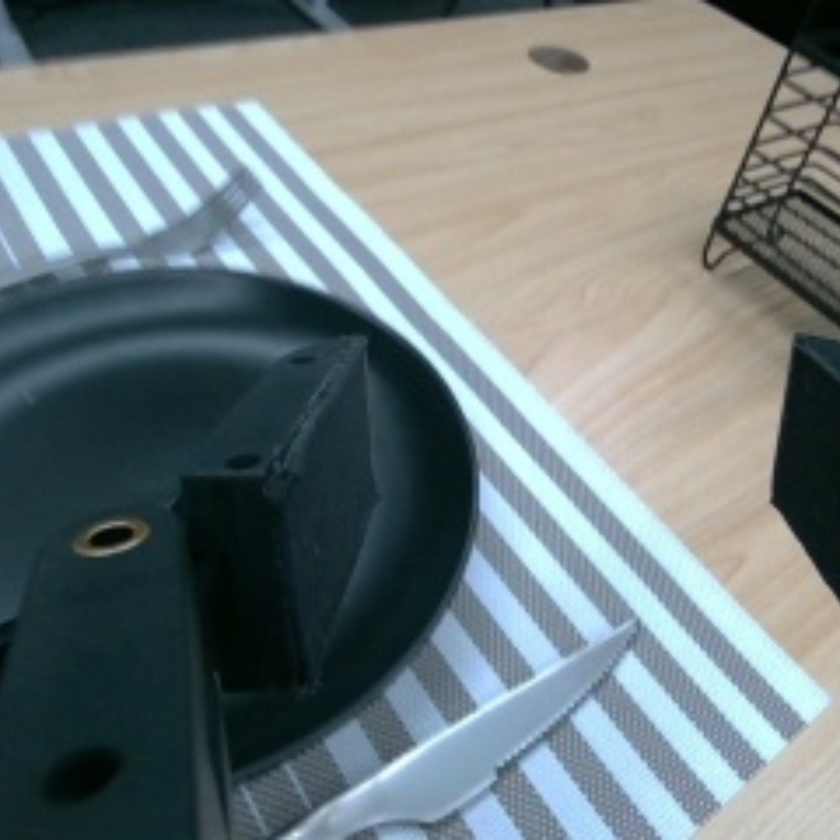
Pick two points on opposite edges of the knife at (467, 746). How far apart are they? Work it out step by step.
True size ≈ 2.0 cm
Edge pixels: (453, 724), (491, 783)
Apparent size = √((491 − 453)² + (783 − 724)²) = 70 px
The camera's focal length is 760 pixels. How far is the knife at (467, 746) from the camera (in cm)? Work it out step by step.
Distance = focal length × true size / apparent size = 760 × 2.0 / 70 = 21.7 cm
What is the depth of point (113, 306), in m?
0.307
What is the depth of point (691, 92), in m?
0.602
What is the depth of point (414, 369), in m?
0.306
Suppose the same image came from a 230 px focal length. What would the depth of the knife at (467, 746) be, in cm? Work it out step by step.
Distance = focal length × true size / apparent size = 230 × 2.0 / 70 = 6.6 cm
